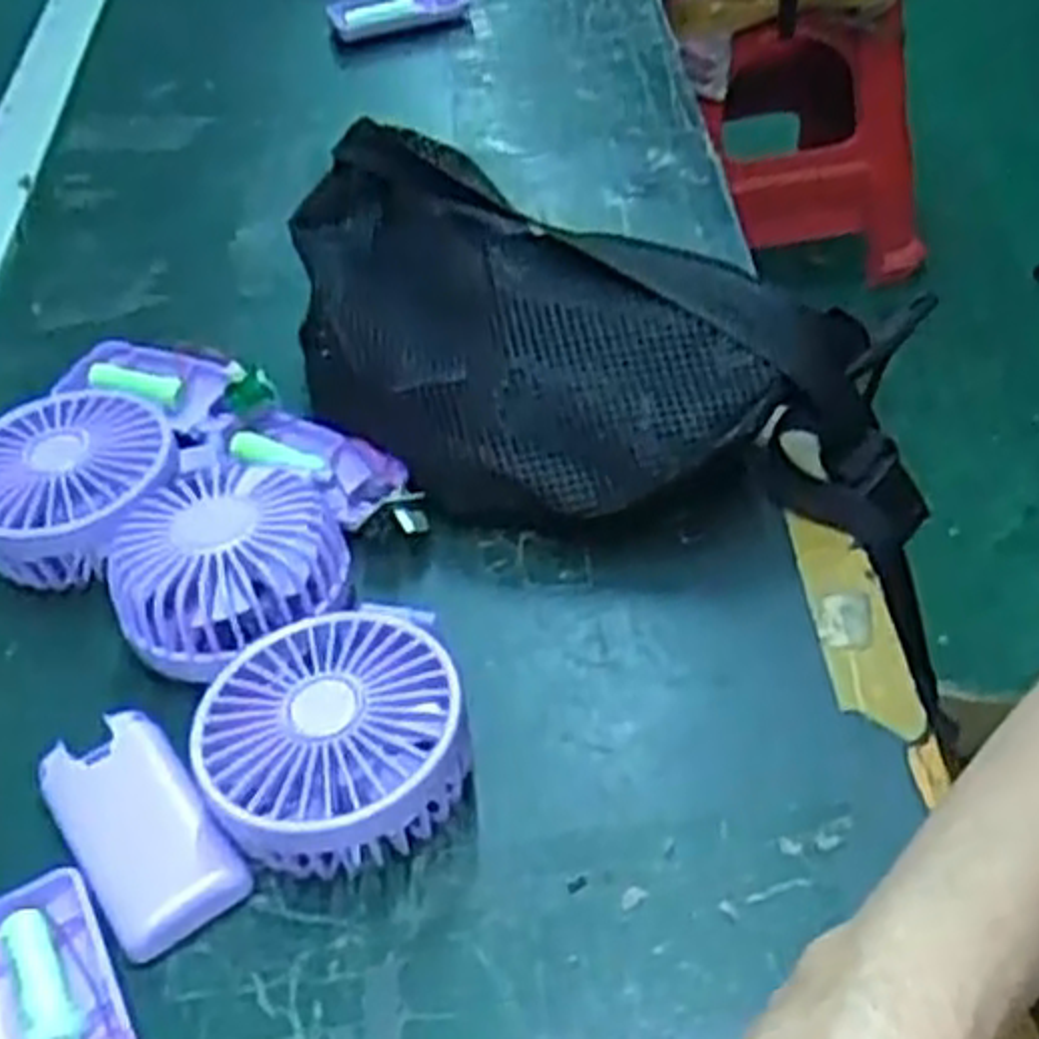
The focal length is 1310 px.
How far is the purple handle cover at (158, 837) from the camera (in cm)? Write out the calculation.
Edges: (59, 742), (174, 947)
Actual size ≈ 7.9 cm
Apparent size = √((174 − 59)² + (947 − 742)²) = 235 px
Depth = focal length × actual size ÷ apparent size = 1310 × 7.9 ÷ 235 = 44.0 cm
